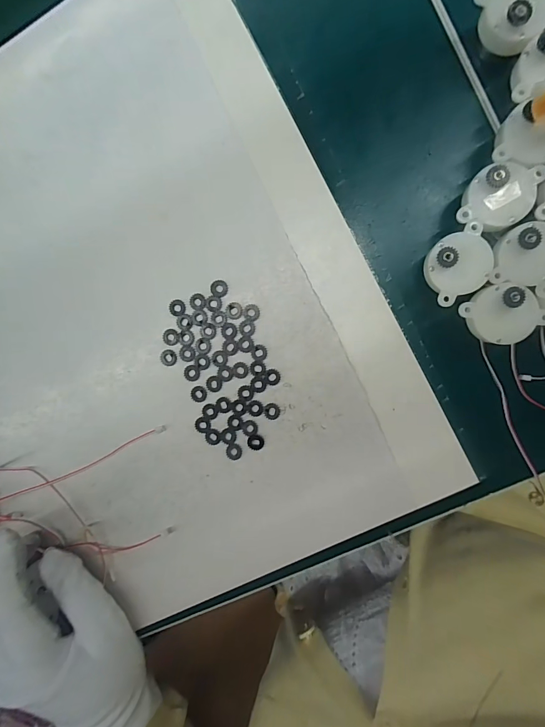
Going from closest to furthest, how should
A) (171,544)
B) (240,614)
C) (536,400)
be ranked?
(536,400) → (171,544) → (240,614)

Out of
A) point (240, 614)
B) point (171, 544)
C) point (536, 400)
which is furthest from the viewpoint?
point (240, 614)

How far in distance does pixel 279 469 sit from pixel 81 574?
14.4cm

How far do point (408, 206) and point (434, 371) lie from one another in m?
0.10

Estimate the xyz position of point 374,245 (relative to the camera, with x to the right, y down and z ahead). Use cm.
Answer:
(6.1, -7.1, 22.7)

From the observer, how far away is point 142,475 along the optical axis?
25.3 centimetres

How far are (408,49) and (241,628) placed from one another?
1.580ft

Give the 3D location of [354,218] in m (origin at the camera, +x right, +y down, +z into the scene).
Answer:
(0.050, -0.087, 0.227)

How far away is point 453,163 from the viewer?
21.9 centimetres

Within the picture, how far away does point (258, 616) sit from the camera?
38.4cm

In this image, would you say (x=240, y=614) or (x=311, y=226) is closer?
(x=311, y=226)

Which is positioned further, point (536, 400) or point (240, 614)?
point (240, 614)

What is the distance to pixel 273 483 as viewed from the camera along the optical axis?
9.59 inches

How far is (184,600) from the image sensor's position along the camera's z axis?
26.1cm

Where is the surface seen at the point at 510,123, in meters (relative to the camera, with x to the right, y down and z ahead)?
(0.121, -0.122, 0.191)

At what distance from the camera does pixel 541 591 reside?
199 millimetres

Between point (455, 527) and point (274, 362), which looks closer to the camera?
point (274, 362)

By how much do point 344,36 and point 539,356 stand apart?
0.714 ft

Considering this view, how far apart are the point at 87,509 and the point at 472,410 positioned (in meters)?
0.26

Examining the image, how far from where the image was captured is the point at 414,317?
229mm

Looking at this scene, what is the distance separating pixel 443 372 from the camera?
0.752 ft

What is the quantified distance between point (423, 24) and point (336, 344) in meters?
0.19

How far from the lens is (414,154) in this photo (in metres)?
0.22
